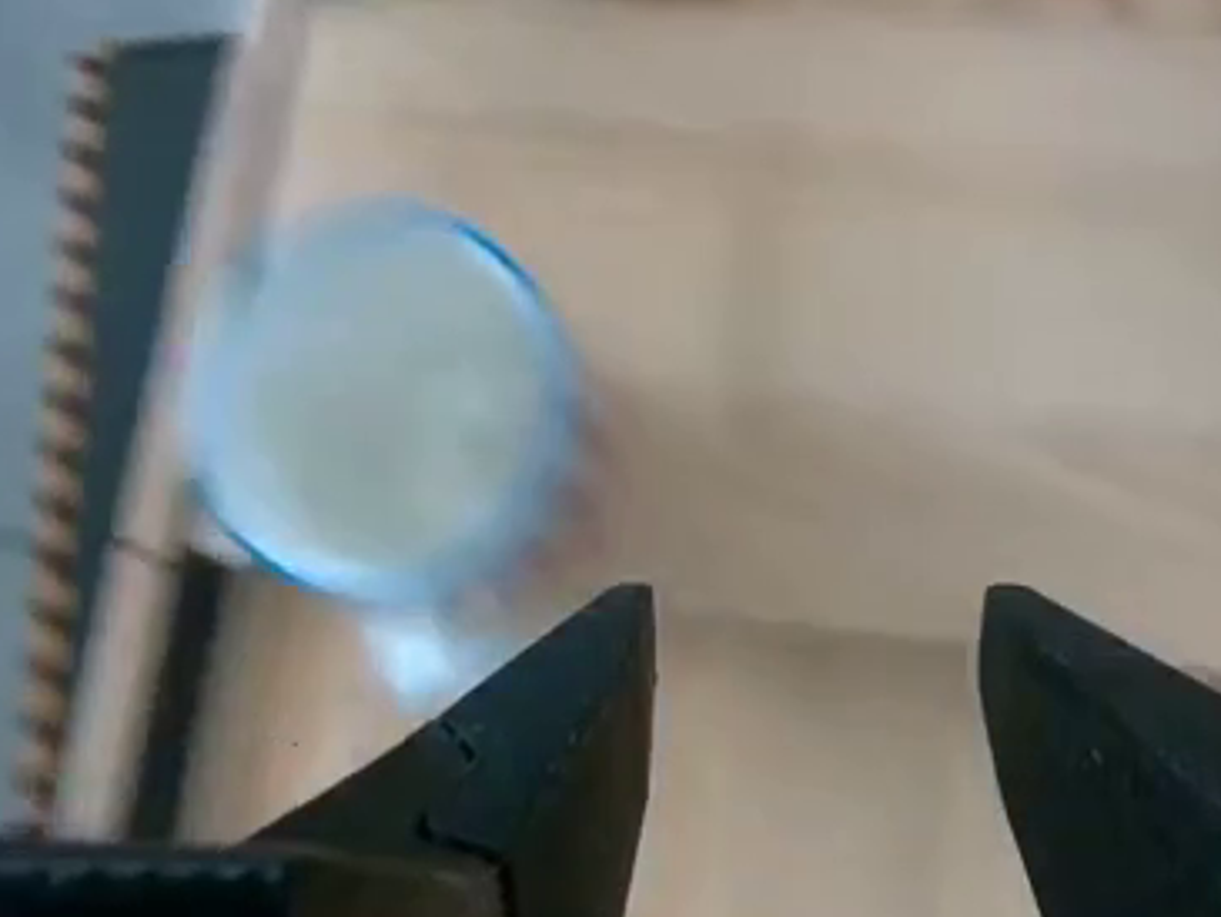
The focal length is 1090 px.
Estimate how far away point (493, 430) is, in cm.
22.9
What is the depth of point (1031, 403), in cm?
32.2
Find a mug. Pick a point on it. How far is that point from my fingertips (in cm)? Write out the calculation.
Where the fingertips would meet: at (833, 637), depth ≈ 11.0 cm
Mug: at (383, 440), depth ≈ 23.1 cm
Forward = object depth − fingertip depth = 23.1 − 11.0 = 12.1 cm
Right of the fingertips ≈ -8.5 cm
Down from the fingertips ≈ -2.1 cm
Distance = √(forward² + right² + down²) = √(12.1² + (-8.5)² + (-2.1)²) = 14.9 cm
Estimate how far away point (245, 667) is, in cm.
37.7
